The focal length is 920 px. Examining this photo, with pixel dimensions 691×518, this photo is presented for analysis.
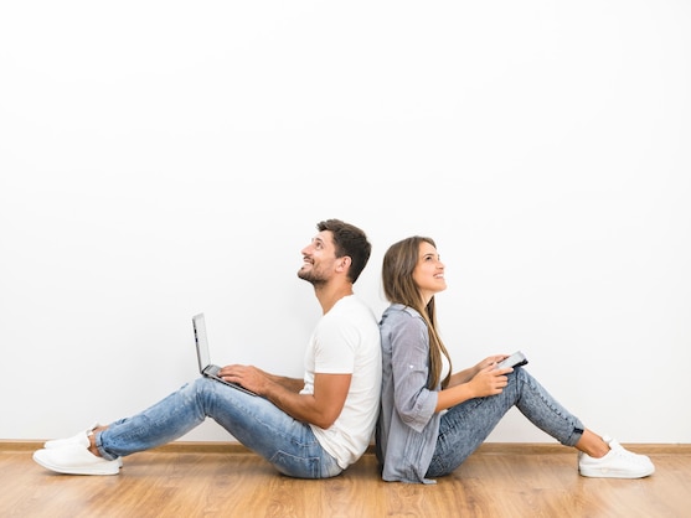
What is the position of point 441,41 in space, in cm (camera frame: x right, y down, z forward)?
(38, -86, 365)

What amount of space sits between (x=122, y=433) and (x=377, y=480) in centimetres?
91

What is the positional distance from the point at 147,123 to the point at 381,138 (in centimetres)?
94

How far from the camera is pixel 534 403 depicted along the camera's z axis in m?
3.22

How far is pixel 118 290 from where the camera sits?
3.69 m

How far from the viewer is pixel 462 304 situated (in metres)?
3.64

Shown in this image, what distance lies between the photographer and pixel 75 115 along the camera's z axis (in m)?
3.71

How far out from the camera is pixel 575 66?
12.0 ft

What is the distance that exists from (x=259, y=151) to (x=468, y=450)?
140 cm

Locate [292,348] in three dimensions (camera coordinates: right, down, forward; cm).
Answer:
(-21, 36, 367)

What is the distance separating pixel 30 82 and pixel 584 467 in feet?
8.59

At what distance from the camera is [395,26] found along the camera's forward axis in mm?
3655

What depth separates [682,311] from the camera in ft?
11.9

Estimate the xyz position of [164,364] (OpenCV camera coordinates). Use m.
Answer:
(-0.72, 0.42, 3.69)

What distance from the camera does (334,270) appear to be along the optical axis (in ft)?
10.9

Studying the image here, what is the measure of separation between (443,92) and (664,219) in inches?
39.4

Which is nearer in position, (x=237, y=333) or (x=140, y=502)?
(x=140, y=502)

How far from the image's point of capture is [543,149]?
3646mm

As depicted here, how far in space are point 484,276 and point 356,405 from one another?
81 centimetres

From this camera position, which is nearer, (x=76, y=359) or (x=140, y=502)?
(x=140, y=502)
